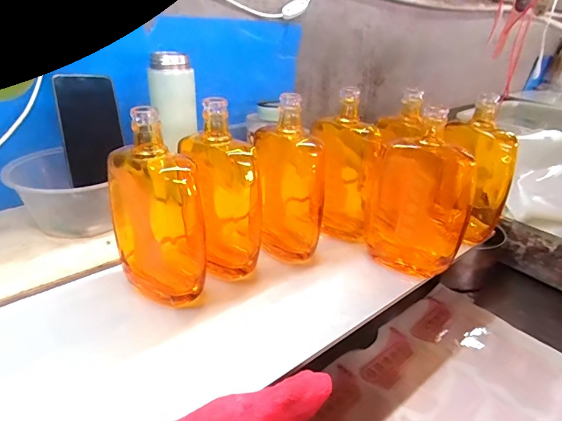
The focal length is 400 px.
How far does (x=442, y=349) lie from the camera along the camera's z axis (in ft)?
1.76

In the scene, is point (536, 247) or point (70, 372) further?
point (536, 247)

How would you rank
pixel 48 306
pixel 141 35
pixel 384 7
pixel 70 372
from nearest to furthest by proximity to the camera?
pixel 70 372, pixel 48 306, pixel 141 35, pixel 384 7

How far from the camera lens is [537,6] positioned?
1.04 meters

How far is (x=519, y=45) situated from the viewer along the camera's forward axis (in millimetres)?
1159

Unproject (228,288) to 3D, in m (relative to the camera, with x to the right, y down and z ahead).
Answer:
(-0.060, 0.089, 0.450)

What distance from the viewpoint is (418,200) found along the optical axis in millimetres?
443

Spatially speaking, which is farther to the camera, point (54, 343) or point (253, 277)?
point (253, 277)

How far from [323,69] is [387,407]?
0.73m

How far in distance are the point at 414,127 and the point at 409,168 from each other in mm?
109

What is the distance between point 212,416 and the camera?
0.28m

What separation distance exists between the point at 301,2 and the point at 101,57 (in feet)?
1.27

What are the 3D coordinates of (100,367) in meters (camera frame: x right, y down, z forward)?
(-0.173, 0.151, 0.379)

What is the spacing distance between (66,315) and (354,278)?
0.32m

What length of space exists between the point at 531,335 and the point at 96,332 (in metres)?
0.57

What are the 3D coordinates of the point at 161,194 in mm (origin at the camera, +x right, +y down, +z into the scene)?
(-114, -15, 378)

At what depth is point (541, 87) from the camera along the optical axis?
78.54 inches

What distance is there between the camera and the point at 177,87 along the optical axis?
538 mm

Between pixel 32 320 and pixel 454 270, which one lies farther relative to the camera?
pixel 454 270

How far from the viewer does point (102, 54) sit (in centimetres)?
59.6

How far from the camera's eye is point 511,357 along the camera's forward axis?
1.752ft

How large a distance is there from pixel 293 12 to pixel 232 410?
696 millimetres

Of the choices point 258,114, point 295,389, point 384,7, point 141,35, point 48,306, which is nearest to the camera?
point 295,389
